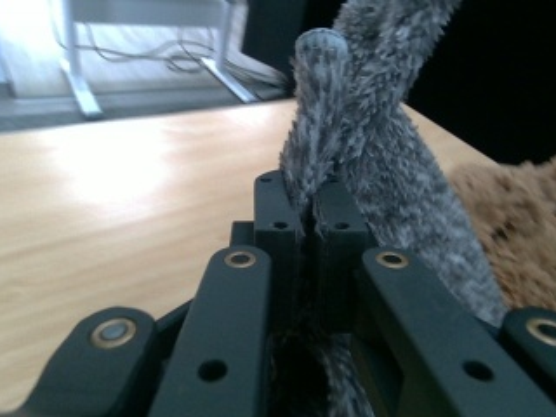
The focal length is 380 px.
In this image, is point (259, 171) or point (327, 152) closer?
point (327, 152)

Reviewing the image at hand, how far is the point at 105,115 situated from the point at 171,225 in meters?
1.403

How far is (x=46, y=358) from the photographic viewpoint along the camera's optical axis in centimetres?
22.4

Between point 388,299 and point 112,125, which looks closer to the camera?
point 388,299

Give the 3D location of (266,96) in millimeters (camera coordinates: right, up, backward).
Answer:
(-60, 584, -1967)

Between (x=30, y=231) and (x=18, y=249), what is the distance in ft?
0.061

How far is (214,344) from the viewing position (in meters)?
0.055

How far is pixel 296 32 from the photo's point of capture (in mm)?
1784

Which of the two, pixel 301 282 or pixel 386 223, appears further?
pixel 386 223

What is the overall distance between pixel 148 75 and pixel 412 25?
198.4 cm

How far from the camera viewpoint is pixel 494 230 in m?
0.271

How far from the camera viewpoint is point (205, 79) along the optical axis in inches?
78.44

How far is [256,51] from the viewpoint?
2.005 metres

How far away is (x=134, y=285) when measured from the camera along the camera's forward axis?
0.276 metres

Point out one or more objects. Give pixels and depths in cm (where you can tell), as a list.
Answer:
- cloth (390, 174): 12.7 cm
- bear (555, 216)

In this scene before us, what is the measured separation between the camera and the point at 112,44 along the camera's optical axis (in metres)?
1.973

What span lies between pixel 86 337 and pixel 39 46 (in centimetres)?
225.0

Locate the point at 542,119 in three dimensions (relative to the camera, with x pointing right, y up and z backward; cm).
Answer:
(63.6, 21.5, -91.1)
